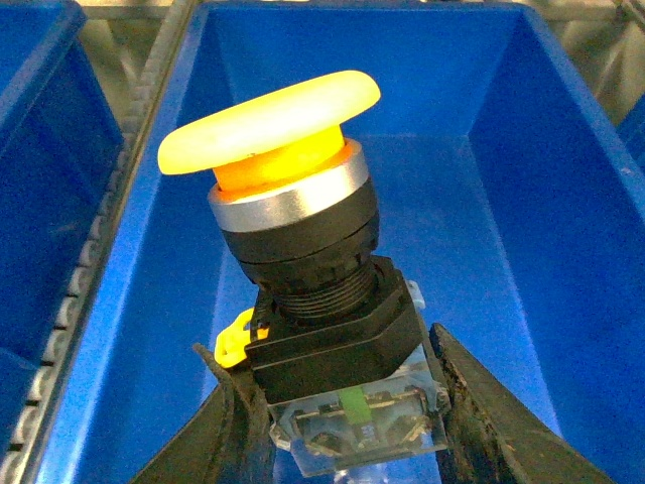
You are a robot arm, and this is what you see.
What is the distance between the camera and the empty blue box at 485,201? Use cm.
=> around 47.8 cm
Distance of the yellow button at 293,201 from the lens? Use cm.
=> around 6.6 cm
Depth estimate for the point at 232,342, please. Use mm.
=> around 83 mm
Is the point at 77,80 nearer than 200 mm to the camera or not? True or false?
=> false
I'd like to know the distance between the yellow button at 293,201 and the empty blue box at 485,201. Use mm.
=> around 460 mm
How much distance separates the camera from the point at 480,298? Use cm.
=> around 40.2 cm
